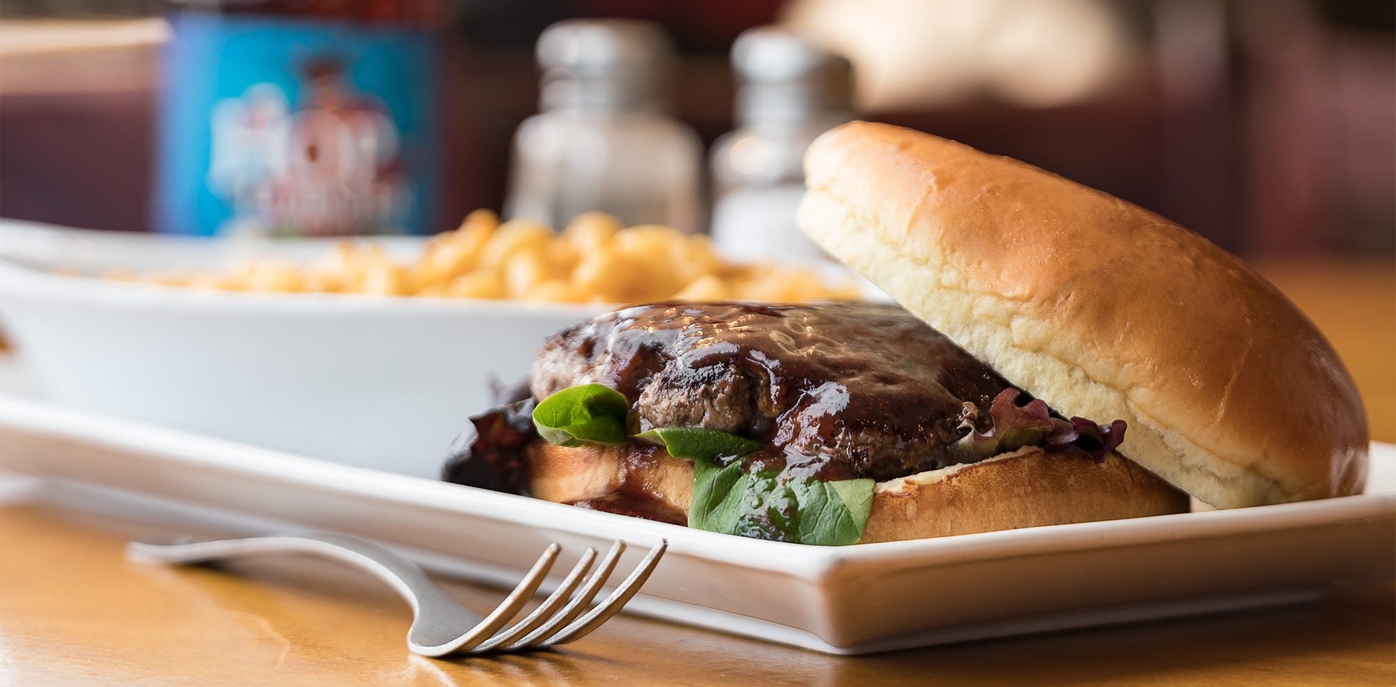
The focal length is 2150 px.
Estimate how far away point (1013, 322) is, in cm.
37.0
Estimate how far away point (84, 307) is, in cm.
49.3
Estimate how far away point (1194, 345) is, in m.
0.371
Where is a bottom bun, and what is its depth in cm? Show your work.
Pixel: (893, 497)
Edges: (530, 480), (1184, 497)
Apparent span = sqrt((1184 - 530)^2 + (497 - 480)^2) = 654 px
True span ≈ 11.2 cm
Depth = focal length * true span / apparent span = 2150 * 11.2 / 654 = 36.8 cm
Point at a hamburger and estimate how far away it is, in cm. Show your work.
Pixel: (939, 373)
Edges: (472, 422), (1330, 352)
Apparent span = sqrt((1330 - 472)^2 + (422 - 352)^2) = 861 px
True span ≈ 14.9 cm
Depth = focal length * true span / apparent span = 2150 * 14.9 / 861 = 37.2 cm
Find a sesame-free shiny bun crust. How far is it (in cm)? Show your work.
Pixel: (1096, 310)
Edges: (811, 151), (1364, 465)
Apparent span = sqrt((1364 - 811)^2 + (465 - 151)^2) = 636 px
True span ≈ 11.1 cm
Depth = focal length * true span / apparent span = 2150 * 11.1 / 636 = 37.5 cm
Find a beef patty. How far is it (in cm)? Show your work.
Pixel: (786, 378)
Edges: (543, 349), (987, 408)
Apparent span = sqrt((987 - 543)^2 + (408 - 349)^2) = 448 px
True span ≈ 7.6 cm
Depth = focal length * true span / apparent span = 2150 * 7.6 / 448 = 36.5 cm
